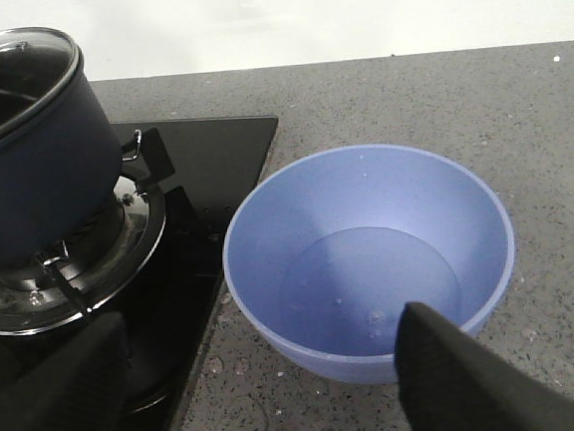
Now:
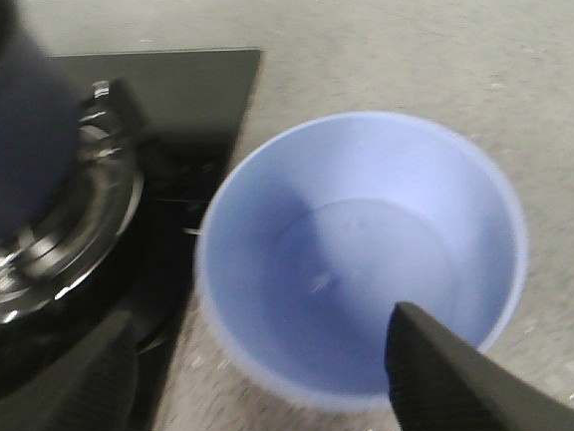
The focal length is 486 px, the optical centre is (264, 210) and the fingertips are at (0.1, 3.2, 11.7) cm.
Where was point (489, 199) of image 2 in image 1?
[485, 213]
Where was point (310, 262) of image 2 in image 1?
[323, 281]
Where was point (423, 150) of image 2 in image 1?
[423, 176]
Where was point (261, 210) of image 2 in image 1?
[277, 231]
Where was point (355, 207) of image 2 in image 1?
[363, 233]
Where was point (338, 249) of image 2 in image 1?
[349, 270]
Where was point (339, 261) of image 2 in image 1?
[350, 280]
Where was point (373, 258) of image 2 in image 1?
[382, 276]
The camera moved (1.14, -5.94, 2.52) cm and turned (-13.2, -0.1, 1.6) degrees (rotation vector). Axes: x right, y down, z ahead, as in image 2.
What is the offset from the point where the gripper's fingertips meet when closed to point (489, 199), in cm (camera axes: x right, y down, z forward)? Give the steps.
Same point in image 1: (485, 213)
Lens distortion: small
Without the rotation = (485, 213) rotated by (13.2, 0.1, -1.6) degrees = (490, 93)
Shift in y = 93 - 199 = -106 px
Pixels from centre = 93 - 210 = -117 px
Depth = (focal length × move down - pixels from centre × move ahead) / shift = (486 × (-5.94) - (-117) × 2.52) / (-106) = (-2886.84 - (-294.84)) / (-106) = -2592 / (-106) = 24.5 cm
Right of the camera = (x - centre x) × depth / focal length = (489 - 264) × 24.5 / 486 = 11.3 cm
Down from the camera = (y - centre y) × depth / focal length = (199 - 210) × 24.5 / 486 = -0.6 cm
From the fingertips = (right, down, depth) - fingertips = (11.3, -0.6, 24.5) - (0.1, 3.2, 11.7) = (11.2, -3.8, 12.8) cm
Would closing now pinch that exact spot? no
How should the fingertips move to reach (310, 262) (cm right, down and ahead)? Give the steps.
Same point in image 1: (323, 281)
Lens distortion: small
Without the rotation = (323, 281) rotated by (13.2, 0.1, -1.6) degrees = (324, 167)
Shift in y = 167 - 262 = -95 px
Pixels from centre = 167 - 210 = -43 px
Depth = (focal length × move down - pixels from centre × move ahead) / shift = (486 × (-5.94) - (-43) × 2.52) / (-95) = (-2886.84 - (-108.36)) / (-95) = -2778.48 / (-95) = 29.2 cm
Right of the camera = (x - centre x) × depth / focal length = (310 - 264) × 29.2 / 486 = 2.8 cm
Down from the camera = (y - centre y) × depth / focal length = (262 - 210) × 29.2 / 486 = 3.1 cm
From the fingertips = (right, down, depth) - fingertips = (2.8, 3.1, 29.2) - (0.1, 3.2, 11.7) = (2.7, -0.1, 17.5) cm
Would closing now pinch that exact spot? no
